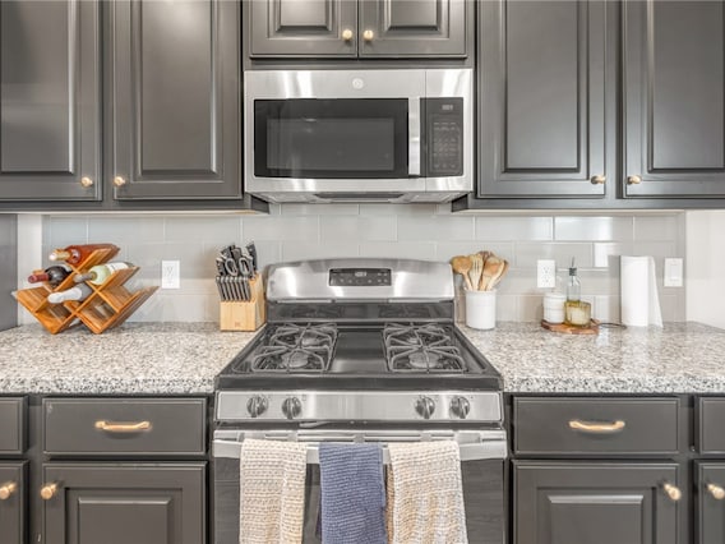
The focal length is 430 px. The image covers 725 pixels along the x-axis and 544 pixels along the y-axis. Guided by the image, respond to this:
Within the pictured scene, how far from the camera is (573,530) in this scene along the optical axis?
1.16 metres

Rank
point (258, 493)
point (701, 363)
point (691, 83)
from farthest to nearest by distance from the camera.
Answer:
point (691, 83) > point (701, 363) > point (258, 493)

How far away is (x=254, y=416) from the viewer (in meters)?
1.14

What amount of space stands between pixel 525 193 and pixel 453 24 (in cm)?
63

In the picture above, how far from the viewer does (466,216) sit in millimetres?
1900

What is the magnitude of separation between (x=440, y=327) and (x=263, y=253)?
0.83 metres

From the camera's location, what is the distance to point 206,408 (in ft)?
3.80

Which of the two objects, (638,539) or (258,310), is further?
(258,310)

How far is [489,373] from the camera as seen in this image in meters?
1.19

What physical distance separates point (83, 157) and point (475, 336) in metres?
1.57

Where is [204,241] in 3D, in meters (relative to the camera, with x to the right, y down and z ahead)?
(-0.70, -0.13, 1.90)

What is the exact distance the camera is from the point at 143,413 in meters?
1.15

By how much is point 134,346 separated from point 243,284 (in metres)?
0.44

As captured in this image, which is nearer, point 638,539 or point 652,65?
point 638,539

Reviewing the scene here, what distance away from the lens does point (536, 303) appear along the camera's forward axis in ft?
6.28

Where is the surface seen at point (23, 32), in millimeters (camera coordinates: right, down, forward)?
(-1203, -849, 1517)

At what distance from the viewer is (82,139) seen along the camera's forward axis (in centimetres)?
152

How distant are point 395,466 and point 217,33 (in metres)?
1.50

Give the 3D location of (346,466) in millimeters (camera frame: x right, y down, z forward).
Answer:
(-39, 472, 1046)

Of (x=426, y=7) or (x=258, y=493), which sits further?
(x=426, y=7)

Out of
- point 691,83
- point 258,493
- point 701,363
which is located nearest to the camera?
point 258,493

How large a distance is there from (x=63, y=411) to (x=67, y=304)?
2.12 ft

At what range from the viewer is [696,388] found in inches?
46.1
